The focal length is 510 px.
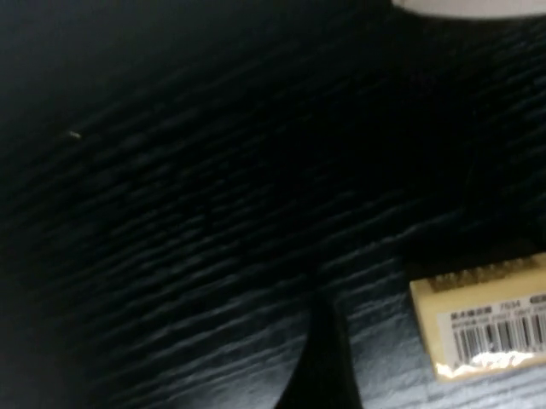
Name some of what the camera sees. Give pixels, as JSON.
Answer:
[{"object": "eraser", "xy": [482, 329]}]

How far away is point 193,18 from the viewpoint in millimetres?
142

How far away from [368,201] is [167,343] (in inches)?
2.96

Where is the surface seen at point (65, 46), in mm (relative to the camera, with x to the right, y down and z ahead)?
(-58, -47, 147)

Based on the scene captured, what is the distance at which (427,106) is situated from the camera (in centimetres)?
13.6

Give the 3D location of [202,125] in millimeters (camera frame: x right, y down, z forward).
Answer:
(-19, -24, 144)

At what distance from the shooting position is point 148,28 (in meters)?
0.144

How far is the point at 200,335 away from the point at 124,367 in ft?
0.096

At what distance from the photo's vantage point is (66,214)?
0.154 meters

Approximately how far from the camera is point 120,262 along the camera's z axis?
0.156m

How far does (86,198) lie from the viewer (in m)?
0.152

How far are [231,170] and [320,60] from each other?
1.51 inches

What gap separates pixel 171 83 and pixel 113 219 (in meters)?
0.043

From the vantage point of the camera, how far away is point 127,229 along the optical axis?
15.3cm

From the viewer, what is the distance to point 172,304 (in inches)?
6.15
